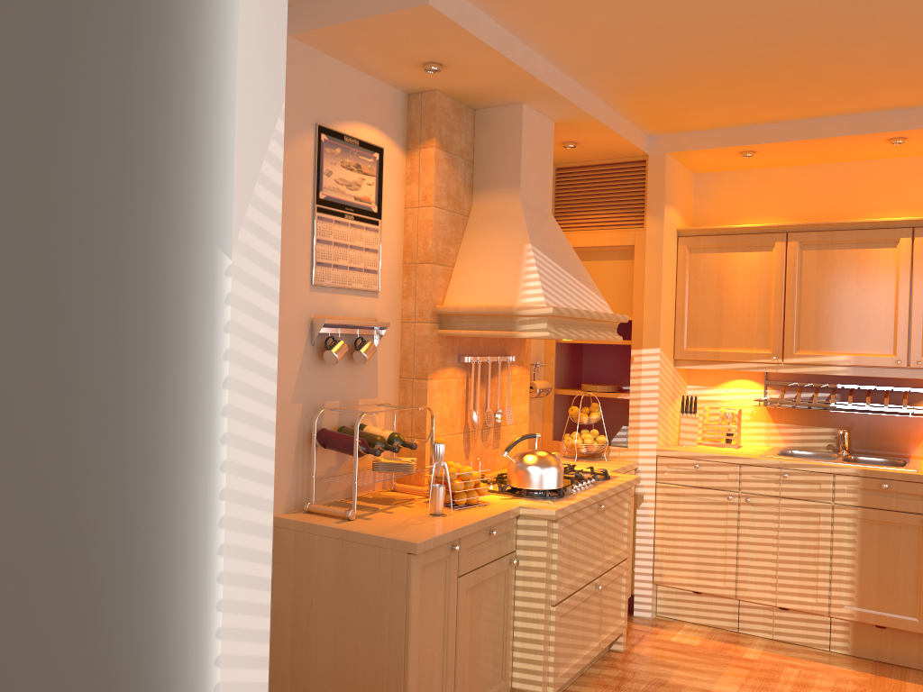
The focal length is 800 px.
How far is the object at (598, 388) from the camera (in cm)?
478.5
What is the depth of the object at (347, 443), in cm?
296.9
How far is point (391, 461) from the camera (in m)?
3.21
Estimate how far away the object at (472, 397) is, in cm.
367.9
